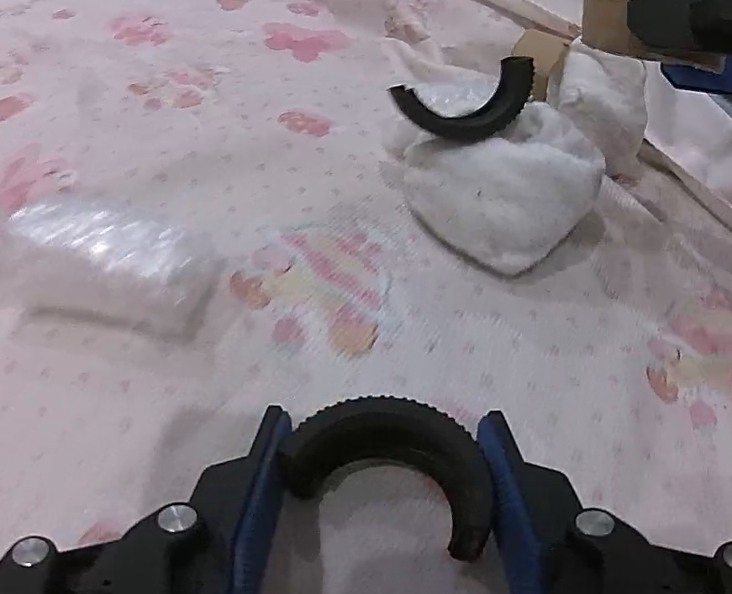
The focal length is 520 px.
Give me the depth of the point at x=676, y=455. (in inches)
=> About 5 in
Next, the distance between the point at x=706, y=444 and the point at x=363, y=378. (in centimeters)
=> About 11 cm
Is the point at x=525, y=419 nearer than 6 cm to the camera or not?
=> Nope
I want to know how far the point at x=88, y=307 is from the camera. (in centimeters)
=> About 14 cm
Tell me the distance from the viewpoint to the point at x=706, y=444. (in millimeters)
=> About 137 mm
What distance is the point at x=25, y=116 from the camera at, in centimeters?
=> About 22 cm
